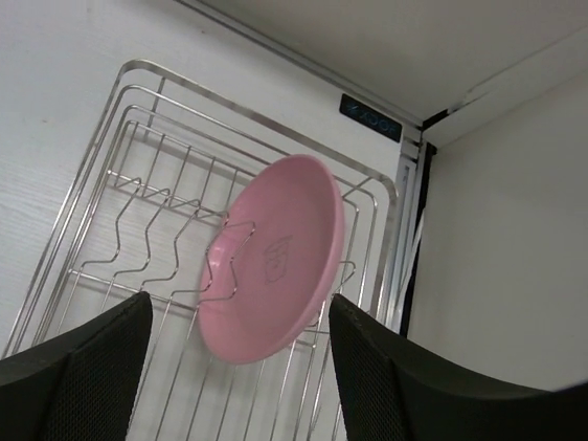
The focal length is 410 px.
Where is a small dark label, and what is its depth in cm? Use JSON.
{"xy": [359, 112], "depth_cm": 58.1}
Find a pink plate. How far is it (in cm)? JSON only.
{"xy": [283, 233], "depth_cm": 38.8}
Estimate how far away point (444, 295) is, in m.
0.575
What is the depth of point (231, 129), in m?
0.488
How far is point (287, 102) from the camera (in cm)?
53.7
